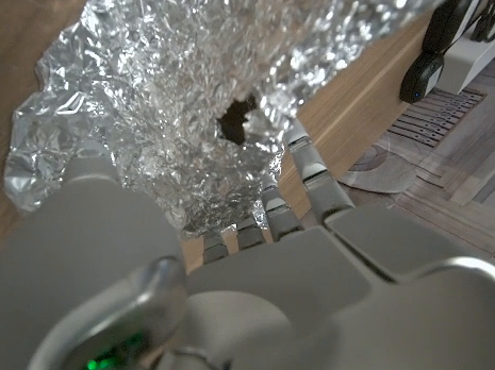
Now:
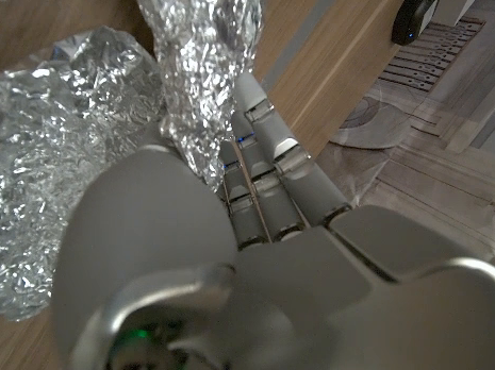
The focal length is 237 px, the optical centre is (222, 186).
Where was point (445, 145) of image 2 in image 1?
[449, 196]
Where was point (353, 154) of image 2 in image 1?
[361, 196]
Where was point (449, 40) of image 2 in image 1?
[453, 106]
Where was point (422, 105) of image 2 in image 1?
[427, 158]
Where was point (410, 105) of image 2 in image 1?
[416, 157]
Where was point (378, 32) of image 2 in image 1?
[387, 87]
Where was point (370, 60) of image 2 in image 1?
[380, 111]
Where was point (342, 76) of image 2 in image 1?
[353, 119]
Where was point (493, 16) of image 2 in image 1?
[493, 90]
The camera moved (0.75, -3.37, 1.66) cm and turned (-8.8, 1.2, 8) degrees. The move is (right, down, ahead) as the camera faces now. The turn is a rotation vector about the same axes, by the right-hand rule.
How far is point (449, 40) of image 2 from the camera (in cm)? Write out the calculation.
Same point in image 1: (453, 106)
Lens distortion: small, but non-square pixels can throw off triangulation
Estimated depth ~ 40.0 cm
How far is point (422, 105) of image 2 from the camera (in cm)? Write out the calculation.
Same point in image 1: (427, 158)
Lens distortion: small, but non-square pixels can throw off triangulation
Estimated depth ~ 39.0 cm
